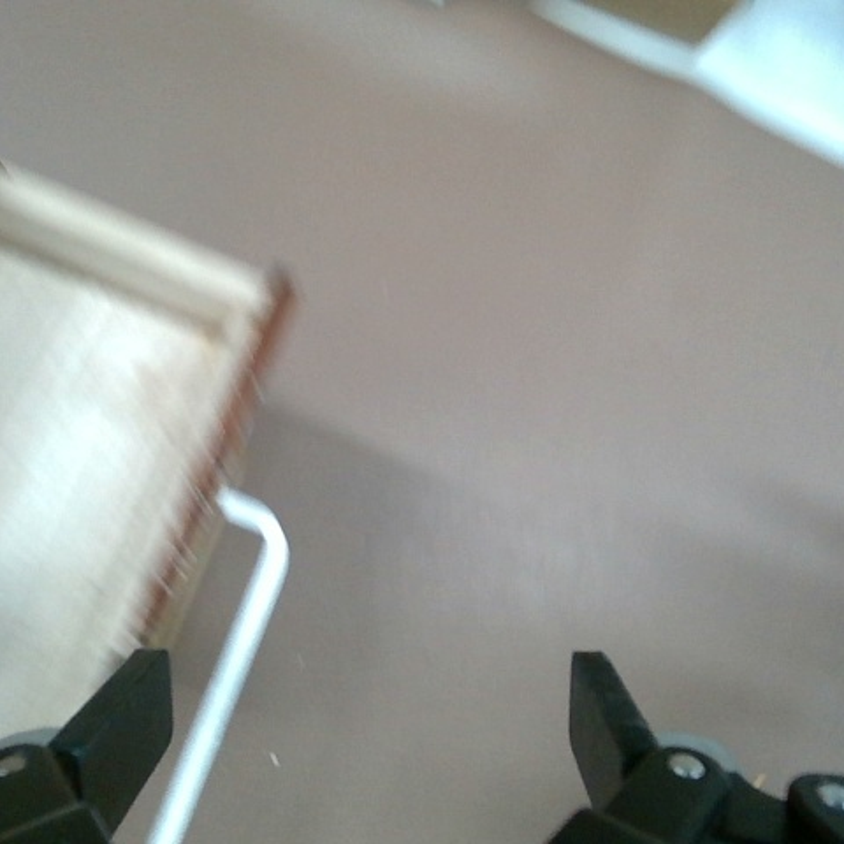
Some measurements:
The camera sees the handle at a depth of 39cm.
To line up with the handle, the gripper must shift left.
